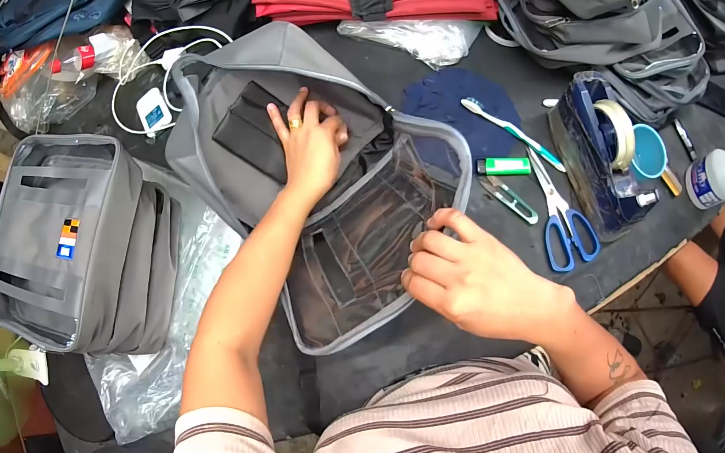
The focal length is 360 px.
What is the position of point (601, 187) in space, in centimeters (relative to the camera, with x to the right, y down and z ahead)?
(31.1, -5.1, 37.9)

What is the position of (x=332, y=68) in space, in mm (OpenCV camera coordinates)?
(-31, -179, 372)

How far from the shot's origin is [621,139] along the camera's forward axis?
337 millimetres

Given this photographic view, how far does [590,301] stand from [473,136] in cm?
28.9

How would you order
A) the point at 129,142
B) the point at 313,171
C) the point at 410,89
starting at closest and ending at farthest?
the point at 313,171
the point at 410,89
the point at 129,142

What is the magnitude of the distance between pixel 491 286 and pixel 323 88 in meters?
0.345

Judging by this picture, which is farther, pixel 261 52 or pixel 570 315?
pixel 261 52

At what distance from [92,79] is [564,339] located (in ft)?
3.293

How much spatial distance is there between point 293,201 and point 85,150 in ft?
0.925

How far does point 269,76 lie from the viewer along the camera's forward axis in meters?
0.427

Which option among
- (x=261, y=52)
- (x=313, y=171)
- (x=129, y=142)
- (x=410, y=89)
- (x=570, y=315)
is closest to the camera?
(x=570, y=315)

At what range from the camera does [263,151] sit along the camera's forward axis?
0.443 metres

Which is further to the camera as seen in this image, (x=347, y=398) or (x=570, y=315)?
(x=347, y=398)

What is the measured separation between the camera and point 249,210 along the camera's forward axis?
0.441 m

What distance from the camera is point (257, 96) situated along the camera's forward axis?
42.7 cm

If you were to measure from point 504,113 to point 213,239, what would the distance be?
0.479 meters

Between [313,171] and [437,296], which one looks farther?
[313,171]

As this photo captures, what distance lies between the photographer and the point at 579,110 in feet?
1.239

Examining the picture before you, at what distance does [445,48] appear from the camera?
0.506m

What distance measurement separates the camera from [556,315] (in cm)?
24.2

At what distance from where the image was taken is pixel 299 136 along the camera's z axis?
0.428 metres

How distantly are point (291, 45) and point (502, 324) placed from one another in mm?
351

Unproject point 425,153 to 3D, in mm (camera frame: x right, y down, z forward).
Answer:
(58, -66, 315)
